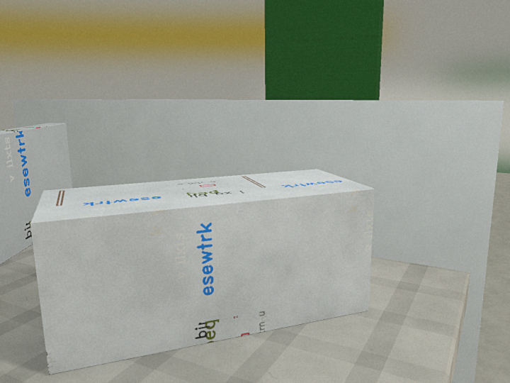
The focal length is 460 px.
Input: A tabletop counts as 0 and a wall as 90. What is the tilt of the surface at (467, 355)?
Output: 90°.
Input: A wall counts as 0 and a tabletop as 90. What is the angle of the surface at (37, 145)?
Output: 0°.
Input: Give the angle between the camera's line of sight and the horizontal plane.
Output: 13°.
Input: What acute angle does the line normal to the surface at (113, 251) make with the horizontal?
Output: 0°.
